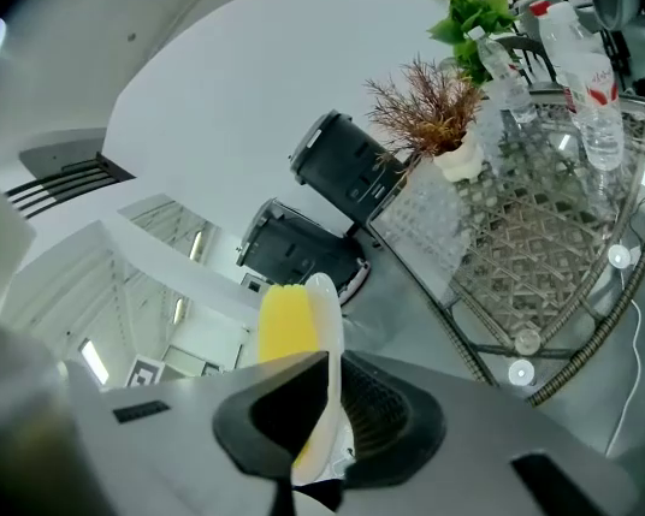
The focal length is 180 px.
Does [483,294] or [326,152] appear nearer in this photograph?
[483,294]

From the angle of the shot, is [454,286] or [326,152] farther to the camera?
[326,152]

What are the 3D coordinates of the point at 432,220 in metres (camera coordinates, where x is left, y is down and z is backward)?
(-0.256, -0.090, -0.379)

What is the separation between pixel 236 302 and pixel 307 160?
127.8cm

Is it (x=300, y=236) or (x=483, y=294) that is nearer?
(x=483, y=294)

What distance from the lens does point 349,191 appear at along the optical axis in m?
1.291

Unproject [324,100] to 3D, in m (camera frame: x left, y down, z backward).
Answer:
(0.010, -1.516, -1.457)

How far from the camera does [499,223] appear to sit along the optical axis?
0.230 metres

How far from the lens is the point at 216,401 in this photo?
50 mm

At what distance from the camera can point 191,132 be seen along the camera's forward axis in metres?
1.522

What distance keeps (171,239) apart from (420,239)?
14.696 feet

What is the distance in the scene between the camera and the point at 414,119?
0.260 metres

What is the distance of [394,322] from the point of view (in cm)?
108.6

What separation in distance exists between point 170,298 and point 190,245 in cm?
193.8

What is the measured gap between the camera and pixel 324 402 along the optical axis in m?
0.093

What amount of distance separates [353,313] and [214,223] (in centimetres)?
191.3

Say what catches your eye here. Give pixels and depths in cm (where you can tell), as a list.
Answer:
- corn [284,322]: 13.3 cm
- plate [330,322]

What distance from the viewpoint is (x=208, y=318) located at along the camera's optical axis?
18.315 ft
